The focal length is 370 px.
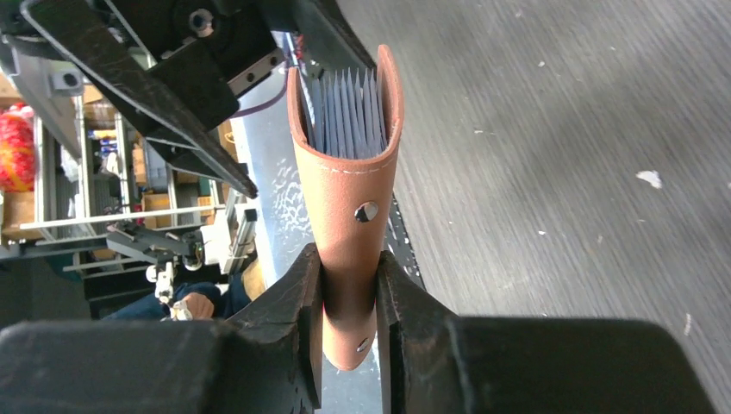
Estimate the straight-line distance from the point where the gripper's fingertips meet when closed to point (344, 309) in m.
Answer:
0.024

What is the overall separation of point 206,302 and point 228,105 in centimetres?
101.7

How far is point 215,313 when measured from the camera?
45.02 inches

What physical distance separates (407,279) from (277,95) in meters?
0.564

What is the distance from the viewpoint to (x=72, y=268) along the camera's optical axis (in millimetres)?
3661

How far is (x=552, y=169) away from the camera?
0.206 meters

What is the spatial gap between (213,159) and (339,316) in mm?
103

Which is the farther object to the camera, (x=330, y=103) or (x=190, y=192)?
(x=190, y=192)

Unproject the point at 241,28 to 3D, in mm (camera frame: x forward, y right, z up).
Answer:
(234, -75, 115)

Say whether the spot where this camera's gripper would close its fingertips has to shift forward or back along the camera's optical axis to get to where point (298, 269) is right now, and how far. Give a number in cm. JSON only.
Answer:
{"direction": "back", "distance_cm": 3.3}

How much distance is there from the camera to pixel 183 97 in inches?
8.59

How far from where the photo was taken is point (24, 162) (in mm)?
3194

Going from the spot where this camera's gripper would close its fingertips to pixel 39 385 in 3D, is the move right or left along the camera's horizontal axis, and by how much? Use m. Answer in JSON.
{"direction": "left", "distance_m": 0.024}

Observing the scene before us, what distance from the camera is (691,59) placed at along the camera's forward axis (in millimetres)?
148

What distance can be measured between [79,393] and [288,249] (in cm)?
62.9

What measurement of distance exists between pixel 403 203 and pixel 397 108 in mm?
245

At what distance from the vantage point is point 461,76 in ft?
0.845

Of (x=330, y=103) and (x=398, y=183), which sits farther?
(x=398, y=183)

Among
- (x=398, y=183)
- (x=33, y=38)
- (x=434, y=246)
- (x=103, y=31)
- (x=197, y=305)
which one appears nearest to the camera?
(x=103, y=31)

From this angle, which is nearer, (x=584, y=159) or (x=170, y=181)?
(x=584, y=159)

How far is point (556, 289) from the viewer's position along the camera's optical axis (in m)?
0.212

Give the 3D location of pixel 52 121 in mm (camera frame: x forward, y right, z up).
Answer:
(715, -599, 176)

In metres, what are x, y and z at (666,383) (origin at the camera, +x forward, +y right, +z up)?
(0.031, 0.025, -0.014)

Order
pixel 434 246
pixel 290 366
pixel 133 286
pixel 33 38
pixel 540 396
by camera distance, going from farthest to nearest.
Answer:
pixel 133 286, pixel 434 246, pixel 33 38, pixel 290 366, pixel 540 396

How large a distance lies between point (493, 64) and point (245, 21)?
15.8 cm

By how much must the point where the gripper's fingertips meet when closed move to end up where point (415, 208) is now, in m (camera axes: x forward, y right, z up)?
(0.171, 0.050, 0.021)

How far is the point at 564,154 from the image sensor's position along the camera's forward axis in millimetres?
199
